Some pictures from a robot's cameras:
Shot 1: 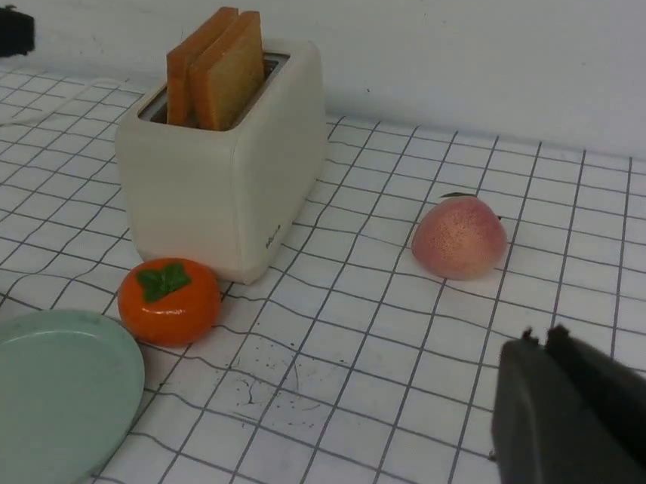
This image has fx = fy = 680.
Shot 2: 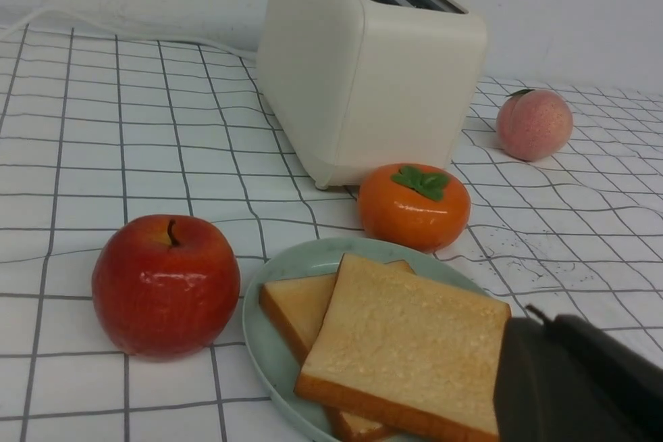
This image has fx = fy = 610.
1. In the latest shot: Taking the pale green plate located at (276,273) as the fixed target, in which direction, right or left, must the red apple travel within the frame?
right
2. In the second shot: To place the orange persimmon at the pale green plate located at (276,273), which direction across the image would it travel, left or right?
left
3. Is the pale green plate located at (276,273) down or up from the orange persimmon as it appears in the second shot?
down
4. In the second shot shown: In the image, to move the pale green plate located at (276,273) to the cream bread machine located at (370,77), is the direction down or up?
up
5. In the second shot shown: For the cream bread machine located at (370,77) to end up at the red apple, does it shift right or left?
left
